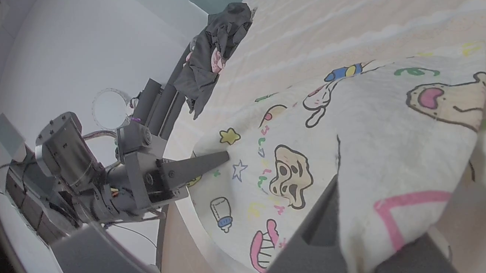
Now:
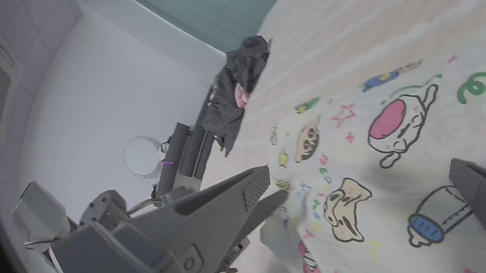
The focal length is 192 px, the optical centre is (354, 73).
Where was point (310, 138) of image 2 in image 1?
[273, 113]
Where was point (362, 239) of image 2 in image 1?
[301, 206]
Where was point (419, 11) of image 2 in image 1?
[395, 13]
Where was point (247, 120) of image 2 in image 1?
[220, 86]
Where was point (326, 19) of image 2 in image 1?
[311, 1]
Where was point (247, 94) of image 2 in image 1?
[223, 60]
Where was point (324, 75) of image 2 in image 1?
[298, 55]
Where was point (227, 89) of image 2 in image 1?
[204, 52]
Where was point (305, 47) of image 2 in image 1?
[286, 24]
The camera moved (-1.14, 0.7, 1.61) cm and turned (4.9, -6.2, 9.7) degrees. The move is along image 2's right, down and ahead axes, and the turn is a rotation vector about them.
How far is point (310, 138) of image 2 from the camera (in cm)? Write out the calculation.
Same point in image 1: (273, 113)
Lens distortion: small
With the camera's turn undone = (273, 113) rotated by (-4.9, 6.2, -9.7) degrees = (304, 140)
Disparity in x = 304 - 310 = -6 px, too small to triangulate
Depth by eye ~ 17.5 cm
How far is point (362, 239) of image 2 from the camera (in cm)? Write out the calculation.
Same point in image 1: (301, 206)
Lens distortion: too large to triangulate
Depth by eye ~ 9.3 cm
